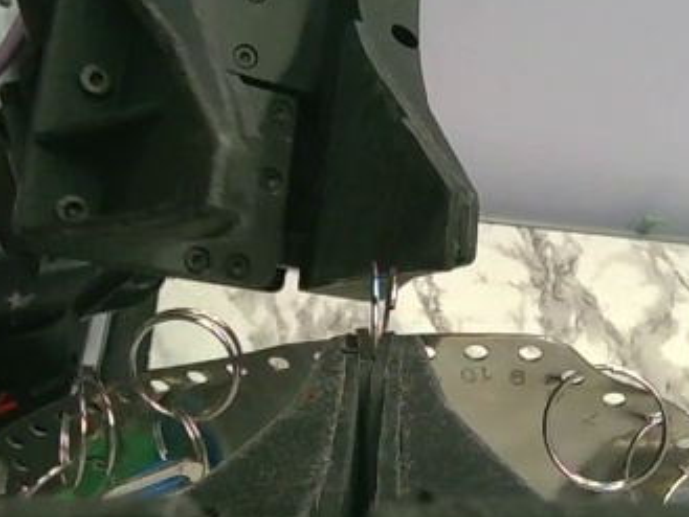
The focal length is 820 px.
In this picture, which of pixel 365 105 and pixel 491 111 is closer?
pixel 365 105

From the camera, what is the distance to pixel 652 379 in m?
0.671

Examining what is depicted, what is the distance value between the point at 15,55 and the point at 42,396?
0.903ft

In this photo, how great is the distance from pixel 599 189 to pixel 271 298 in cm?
40.0

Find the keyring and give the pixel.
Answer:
(384, 294)

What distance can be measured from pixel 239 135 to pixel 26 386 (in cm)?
46.1

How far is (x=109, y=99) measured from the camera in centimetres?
18.0

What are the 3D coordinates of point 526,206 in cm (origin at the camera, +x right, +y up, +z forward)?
(19.7, 5.6, 87.1)

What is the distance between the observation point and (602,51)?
2.500 feet

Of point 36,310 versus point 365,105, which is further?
point 36,310

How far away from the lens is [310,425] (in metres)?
0.099

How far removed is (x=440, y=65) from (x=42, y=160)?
62.6 centimetres

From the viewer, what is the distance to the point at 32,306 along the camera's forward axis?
18.95 inches

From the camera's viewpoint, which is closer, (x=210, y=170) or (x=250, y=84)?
(x=210, y=170)

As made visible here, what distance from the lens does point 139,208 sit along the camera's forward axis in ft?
0.494

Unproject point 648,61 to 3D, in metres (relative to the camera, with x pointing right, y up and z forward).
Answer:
(0.295, 0.192, 0.772)

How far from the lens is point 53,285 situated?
480 mm

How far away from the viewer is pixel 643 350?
2.291 ft
